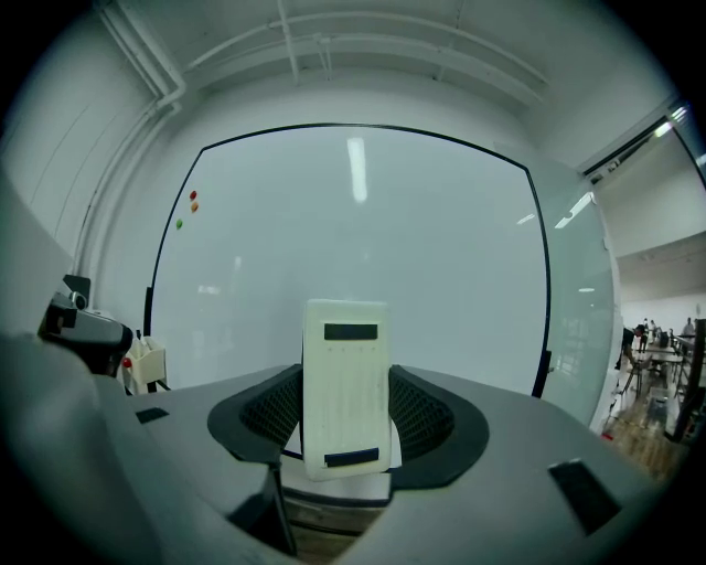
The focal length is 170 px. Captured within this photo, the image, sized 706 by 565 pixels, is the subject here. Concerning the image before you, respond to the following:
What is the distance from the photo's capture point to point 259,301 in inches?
12.91

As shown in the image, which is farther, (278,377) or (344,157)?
(344,157)

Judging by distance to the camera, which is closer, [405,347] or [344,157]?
[405,347]

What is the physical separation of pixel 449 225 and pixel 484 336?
0.250 m

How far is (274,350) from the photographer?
31.2 cm

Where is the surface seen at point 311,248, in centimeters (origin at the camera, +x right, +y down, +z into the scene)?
(-8.3, -7.0, 33.5)

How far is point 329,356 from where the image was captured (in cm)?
8.5

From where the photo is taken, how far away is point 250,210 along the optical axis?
1.177ft

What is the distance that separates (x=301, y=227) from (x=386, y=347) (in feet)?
1.051

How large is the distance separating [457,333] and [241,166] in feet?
2.334

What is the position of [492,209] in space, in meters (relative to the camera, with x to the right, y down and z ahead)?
(0.350, -0.183, 0.322)

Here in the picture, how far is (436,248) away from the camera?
12.57 inches

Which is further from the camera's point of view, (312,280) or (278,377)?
(312,280)

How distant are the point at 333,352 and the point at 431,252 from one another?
0.307 m

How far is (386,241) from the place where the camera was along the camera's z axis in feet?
1.075

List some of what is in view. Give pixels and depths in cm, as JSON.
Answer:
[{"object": "eraser", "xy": [345, 375], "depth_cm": 8.3}]

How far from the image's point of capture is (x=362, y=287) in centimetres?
31.8

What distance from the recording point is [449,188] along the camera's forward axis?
335 millimetres
